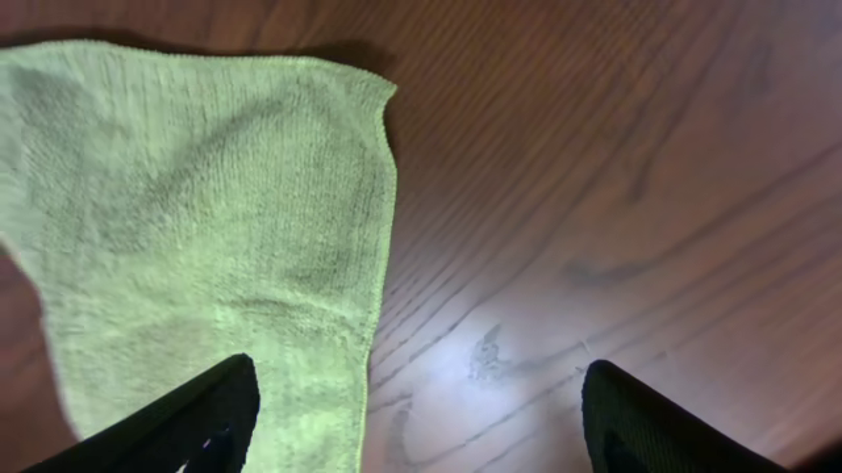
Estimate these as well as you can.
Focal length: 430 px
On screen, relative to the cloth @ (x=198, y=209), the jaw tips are lower.
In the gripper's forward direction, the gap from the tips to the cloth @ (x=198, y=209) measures 0.143 metres.
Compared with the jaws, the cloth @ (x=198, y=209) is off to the left.
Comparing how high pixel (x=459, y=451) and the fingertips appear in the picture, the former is lower.
